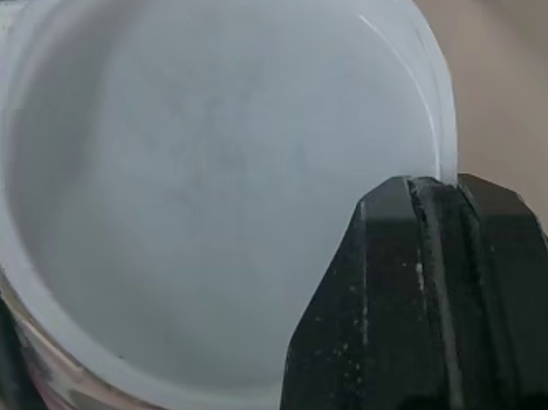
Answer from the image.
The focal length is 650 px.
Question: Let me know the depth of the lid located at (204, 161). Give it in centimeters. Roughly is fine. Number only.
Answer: 11

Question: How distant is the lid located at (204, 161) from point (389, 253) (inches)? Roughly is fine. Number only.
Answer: 2

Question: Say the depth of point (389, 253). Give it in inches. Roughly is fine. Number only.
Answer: 3

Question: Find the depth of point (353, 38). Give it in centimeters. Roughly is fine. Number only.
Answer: 11

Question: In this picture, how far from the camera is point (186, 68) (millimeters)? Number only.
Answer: 108

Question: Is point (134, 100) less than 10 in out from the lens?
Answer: yep

